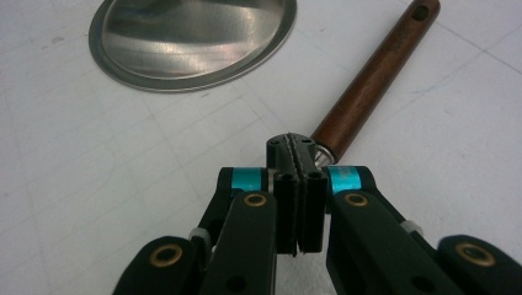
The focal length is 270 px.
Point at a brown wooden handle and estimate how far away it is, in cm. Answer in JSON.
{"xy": [334, 134], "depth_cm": 12.5}
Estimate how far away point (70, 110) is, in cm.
15.7
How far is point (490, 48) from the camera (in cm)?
15.6
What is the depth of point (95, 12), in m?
0.197
